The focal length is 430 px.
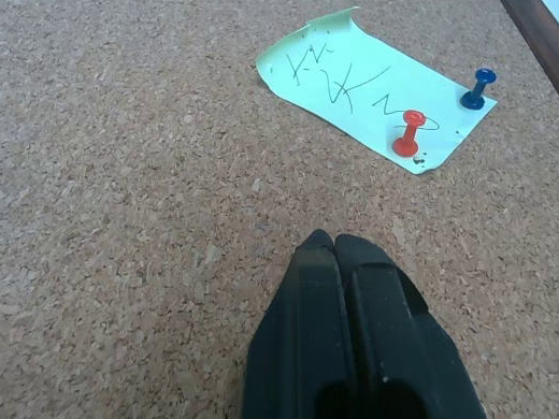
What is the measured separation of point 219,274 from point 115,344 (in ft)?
0.09

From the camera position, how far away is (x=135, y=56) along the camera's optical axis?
0.16 meters

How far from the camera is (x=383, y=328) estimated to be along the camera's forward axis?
6.3 centimetres

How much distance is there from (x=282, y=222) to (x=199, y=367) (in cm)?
4.3

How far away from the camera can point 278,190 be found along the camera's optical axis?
122 mm

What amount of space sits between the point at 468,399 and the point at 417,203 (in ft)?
0.23

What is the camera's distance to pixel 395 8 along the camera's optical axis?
0.628 ft

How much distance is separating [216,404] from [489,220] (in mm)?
87

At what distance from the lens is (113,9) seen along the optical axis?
18.3cm

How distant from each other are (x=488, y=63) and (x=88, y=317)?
0.549 ft

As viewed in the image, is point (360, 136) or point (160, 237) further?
point (360, 136)

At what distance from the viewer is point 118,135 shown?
0.442ft

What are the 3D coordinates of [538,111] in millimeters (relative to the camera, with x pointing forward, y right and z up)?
(149, 94, 36)

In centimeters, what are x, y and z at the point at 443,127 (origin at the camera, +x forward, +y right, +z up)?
(14.1, 5.6, 2.8)

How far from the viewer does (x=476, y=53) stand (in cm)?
17.1

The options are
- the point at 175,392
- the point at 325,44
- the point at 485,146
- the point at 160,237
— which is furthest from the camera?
the point at 325,44

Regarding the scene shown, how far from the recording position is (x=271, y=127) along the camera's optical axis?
0.456 ft

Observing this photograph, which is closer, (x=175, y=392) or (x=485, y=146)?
(x=175, y=392)

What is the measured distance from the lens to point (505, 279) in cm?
10.5

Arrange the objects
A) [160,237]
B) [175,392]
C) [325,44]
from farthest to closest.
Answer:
[325,44] → [160,237] → [175,392]

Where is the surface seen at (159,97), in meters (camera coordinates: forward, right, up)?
(0.147, -0.041, 0.038)

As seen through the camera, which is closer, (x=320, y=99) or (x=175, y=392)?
(x=175, y=392)

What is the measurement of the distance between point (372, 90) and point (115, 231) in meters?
0.10
